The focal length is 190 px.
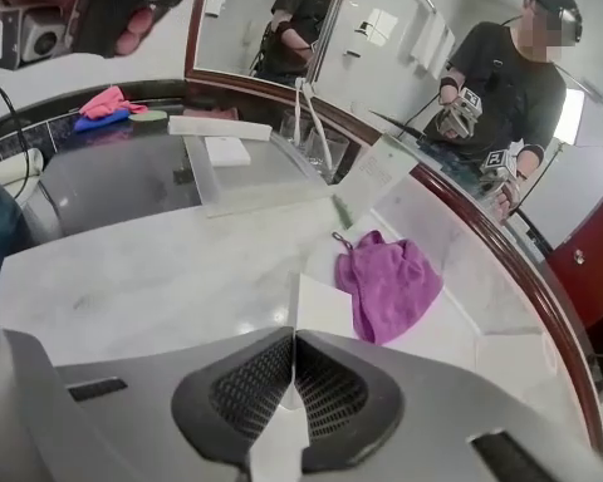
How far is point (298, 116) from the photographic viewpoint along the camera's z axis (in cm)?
39.1

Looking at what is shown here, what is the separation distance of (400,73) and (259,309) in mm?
1382

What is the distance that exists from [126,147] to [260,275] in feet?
1.303

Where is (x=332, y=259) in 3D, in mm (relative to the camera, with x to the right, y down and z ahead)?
(41, 25, 252)

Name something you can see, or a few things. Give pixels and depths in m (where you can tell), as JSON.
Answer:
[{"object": "clear tray", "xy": [258, 192]}, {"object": "flat white toiletry packet", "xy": [319, 308]}, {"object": "purple cloth", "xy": [388, 280], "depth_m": 0.220}]

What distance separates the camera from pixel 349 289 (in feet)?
0.688

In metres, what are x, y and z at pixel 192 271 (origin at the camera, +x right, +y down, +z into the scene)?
(-0.115, 0.034, 0.183)

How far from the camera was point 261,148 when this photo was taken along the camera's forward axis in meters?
0.316

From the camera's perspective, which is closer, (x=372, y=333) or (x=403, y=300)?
(x=372, y=333)

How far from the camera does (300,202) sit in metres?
0.311

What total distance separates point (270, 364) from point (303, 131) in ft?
1.419

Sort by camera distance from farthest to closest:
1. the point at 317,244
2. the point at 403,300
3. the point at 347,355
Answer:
the point at 317,244
the point at 403,300
the point at 347,355

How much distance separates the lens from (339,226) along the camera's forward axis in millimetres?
301

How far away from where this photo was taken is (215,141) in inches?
10.87

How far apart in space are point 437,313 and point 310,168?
12.07 inches

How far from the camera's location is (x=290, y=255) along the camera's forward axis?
23.6cm

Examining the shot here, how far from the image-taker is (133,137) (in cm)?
30.6

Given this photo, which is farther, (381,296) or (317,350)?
(381,296)
